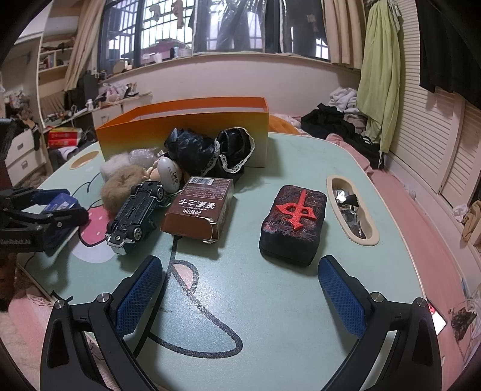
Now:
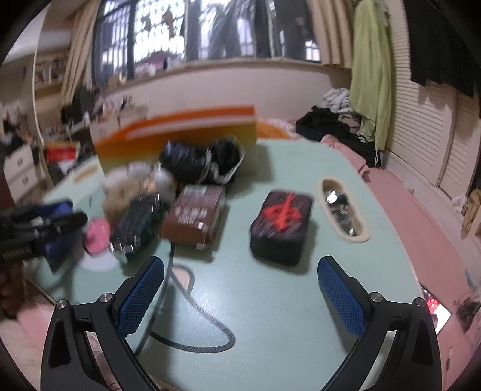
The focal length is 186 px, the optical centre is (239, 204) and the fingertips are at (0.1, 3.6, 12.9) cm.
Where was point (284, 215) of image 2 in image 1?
[298, 212]
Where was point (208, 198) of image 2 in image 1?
[215, 190]
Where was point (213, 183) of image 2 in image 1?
[220, 175]
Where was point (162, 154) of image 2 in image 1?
[167, 141]
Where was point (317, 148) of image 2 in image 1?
[326, 145]
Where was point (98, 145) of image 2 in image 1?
[100, 128]
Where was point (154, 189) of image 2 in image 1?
[158, 178]
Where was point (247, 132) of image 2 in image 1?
[257, 124]
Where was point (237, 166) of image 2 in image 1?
[247, 157]
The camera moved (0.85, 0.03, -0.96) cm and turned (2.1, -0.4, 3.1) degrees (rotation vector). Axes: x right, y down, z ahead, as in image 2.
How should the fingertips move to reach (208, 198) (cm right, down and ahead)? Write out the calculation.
Match in image 1: (215, 190)
Lens distortion: small
With the camera's turn undone = (215, 190) rotated by (-2.1, 0.4, -3.1) degrees = (216, 198)
Disparity in x = 216 − 208 = 8 px, too small to triangulate
Depth by eye ≈ 15.6 cm
Right of the camera = (x − centre x) × depth / focal length = (208 − 239) × 15.6 / 186 = -2.6 cm
Down from the camera = (y − centre y) × depth / focal length = (198 − 204) × 15.6 / 186 = -0.5 cm
From the fingertips = (right, down, depth) − fingertips = (-2.6, -0.5, 15.6) − (0.1, 3.6, 12.9) = (-2.7, -4.1, 2.7) cm
Between the fingers? no
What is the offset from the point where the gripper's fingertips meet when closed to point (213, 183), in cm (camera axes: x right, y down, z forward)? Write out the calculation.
Match in image 1: (220, 175)
Lens distortion: small
With the camera's turn undone = (220, 175) rotated by (-2.1, 0.4, -3.1) degrees = (220, 183)
Disparity in x = 220 − 213 = 7 px, too small to triangulate
Depth by eye ≈ 19.1 cm
Right of the camera = (x − centre x) × depth / focal length = (213 − 239) × 19.1 / 186 = -2.7 cm
Down from the camera = (y − centre y) × depth / focal length = (183 − 204) × 19.1 / 186 = -2.2 cm
From the fingertips = (right, down, depth) − fingertips = (-2.7, -2.2, 19.1) − (0.1, 3.6, 12.9) = (-2.8, -5.8, 6.2) cm
Between the fingers? no
